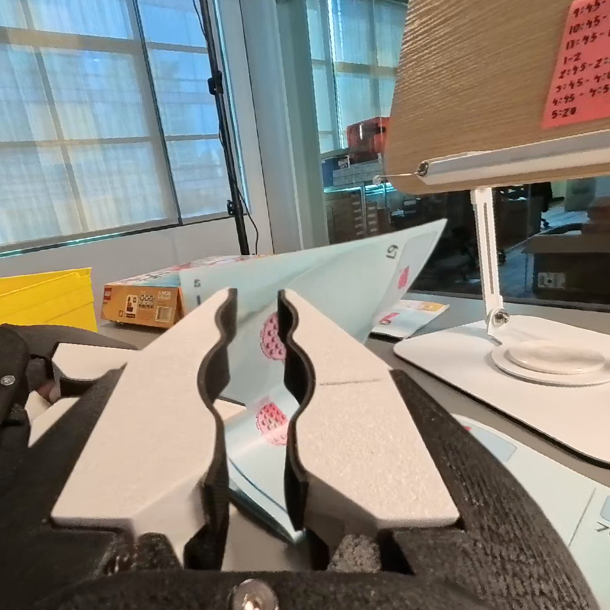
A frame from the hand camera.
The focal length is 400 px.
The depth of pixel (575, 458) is 9.4 inches.
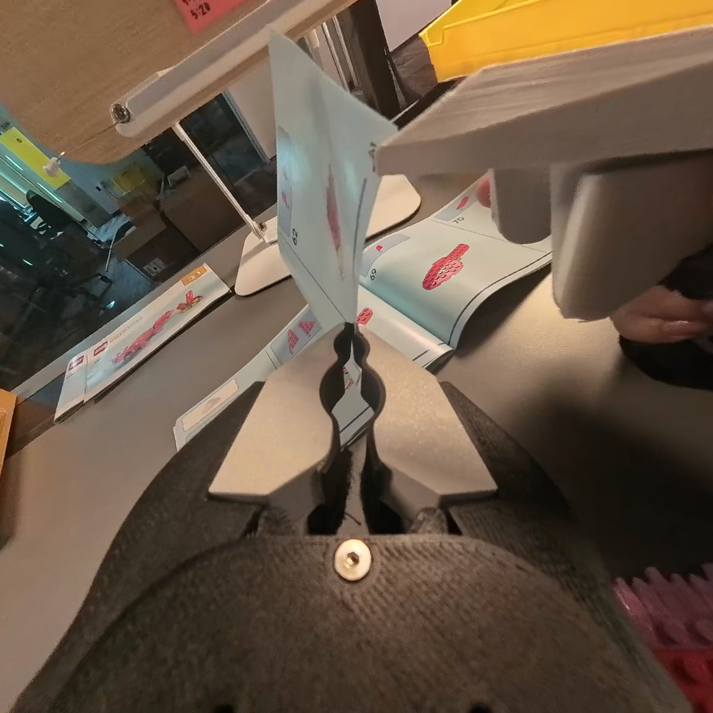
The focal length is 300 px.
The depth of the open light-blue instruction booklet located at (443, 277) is 7.9 inches.
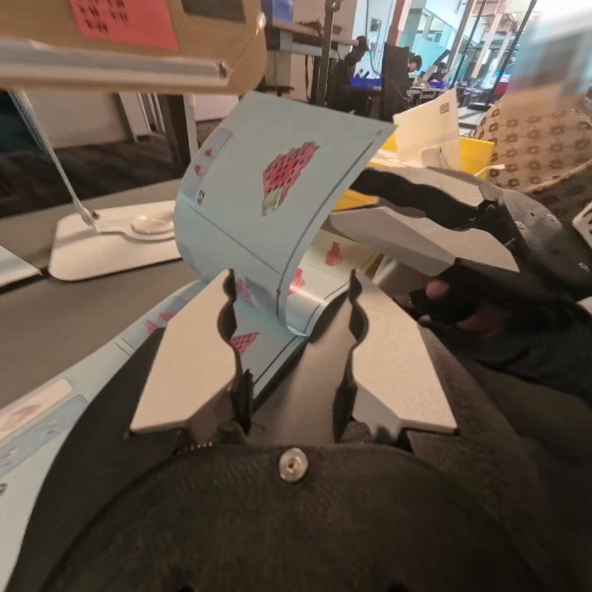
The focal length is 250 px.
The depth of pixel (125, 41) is 8.7 inches.
